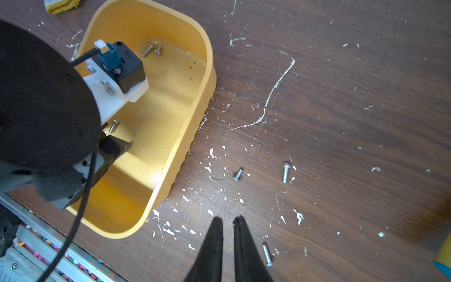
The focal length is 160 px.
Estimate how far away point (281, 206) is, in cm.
21.0
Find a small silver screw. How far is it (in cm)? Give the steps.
Pixel: (285, 165)
Opposite edges: (286, 183), (287, 163)
Apparent size = sqrt((287 - 286)**2 + (183 - 163)**2) = 20 px
True size ~ 2.5 cm
Distance = focal length * true size / apparent size = 160 * 2.5 / 20 = 20.0 cm
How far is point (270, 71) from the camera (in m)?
0.215
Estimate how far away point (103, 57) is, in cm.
14.0
